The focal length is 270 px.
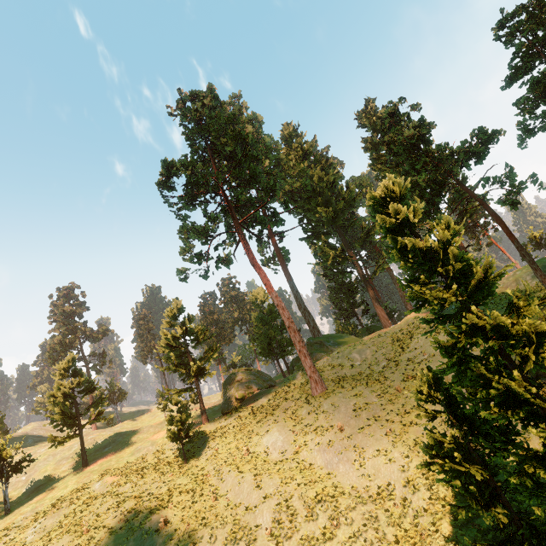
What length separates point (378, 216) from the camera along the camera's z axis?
11.2 meters

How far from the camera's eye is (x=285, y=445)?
23.7 meters

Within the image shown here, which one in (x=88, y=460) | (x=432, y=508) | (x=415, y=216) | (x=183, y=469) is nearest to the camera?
(x=415, y=216)

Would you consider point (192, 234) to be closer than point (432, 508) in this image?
No

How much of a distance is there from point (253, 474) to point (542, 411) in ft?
63.5

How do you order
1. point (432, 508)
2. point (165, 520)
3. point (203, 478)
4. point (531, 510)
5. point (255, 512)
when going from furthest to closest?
point (203, 478) → point (165, 520) → point (255, 512) → point (432, 508) → point (531, 510)

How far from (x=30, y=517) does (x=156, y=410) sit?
128 feet

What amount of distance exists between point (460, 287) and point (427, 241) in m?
2.84

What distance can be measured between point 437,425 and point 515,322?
575 inches

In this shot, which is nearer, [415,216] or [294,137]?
[415,216]

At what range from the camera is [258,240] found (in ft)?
145

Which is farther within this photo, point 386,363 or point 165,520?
point 386,363

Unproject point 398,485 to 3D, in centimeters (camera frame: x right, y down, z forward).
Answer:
(808, 1361, 1753)

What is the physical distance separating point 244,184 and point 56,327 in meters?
55.2

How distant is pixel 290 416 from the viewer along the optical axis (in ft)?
90.3

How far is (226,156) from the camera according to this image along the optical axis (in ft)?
129

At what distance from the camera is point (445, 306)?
10.3 meters

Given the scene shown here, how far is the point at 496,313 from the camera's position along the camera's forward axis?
898 centimetres

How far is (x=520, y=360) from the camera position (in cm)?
848

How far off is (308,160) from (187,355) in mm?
46115

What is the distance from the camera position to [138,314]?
71.4m

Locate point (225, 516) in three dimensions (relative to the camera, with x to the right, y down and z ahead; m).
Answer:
(-3.23, 16.60, 18.61)

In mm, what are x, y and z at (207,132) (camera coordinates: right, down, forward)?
(-9540, -20514, 39906)
